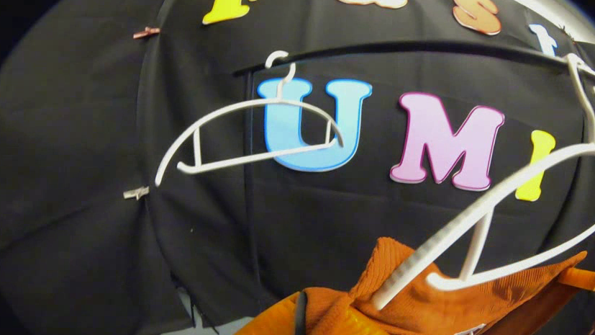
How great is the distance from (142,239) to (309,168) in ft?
2.42

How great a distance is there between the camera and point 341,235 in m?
0.71

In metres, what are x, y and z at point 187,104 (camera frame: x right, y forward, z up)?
(-0.389, 0.722, 0.258)

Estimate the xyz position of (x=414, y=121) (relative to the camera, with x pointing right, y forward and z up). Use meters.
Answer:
(0.332, 0.590, 0.158)

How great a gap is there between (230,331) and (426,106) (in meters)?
1.54

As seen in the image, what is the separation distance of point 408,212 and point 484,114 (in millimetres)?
440

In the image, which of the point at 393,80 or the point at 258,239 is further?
the point at 258,239

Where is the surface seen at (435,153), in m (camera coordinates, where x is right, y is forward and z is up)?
(0.408, 0.594, 0.055)

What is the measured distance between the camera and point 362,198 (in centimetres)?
66.7

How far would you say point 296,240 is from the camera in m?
0.75

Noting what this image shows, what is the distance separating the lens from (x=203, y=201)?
2.581 ft

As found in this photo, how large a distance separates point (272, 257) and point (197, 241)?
343 millimetres

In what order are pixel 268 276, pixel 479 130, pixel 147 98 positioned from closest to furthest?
pixel 479 130 → pixel 147 98 → pixel 268 276

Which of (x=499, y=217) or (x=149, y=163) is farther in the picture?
(x=149, y=163)

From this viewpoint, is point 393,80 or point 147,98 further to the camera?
point 147,98

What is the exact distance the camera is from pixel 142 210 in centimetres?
74.0

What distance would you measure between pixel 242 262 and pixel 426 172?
0.79 metres

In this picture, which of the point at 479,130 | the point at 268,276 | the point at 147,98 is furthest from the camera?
the point at 268,276

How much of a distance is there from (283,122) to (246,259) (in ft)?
2.04

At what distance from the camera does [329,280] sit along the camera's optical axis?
777 mm

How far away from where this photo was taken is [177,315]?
0.90 meters

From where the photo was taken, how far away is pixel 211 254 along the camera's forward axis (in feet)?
2.87

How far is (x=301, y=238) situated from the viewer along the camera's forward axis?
2.444ft
